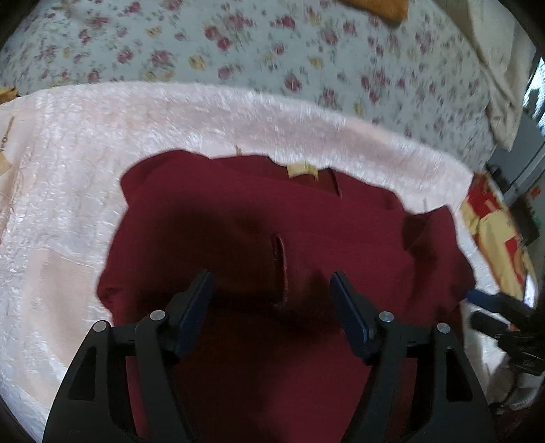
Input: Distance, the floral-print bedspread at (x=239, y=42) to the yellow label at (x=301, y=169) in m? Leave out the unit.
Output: 0.209
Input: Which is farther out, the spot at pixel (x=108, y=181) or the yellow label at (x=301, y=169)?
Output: yellow label at (x=301, y=169)
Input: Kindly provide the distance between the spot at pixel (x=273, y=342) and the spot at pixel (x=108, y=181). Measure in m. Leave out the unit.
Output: 0.224
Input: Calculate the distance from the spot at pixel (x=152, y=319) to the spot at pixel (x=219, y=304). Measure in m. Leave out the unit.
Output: 0.061
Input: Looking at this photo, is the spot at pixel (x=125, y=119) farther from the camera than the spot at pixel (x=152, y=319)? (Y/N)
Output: Y
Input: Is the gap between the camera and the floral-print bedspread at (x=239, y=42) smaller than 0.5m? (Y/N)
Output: Y
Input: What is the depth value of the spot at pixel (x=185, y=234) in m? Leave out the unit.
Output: 0.136
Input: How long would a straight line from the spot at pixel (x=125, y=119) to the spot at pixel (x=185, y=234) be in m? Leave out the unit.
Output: 0.194
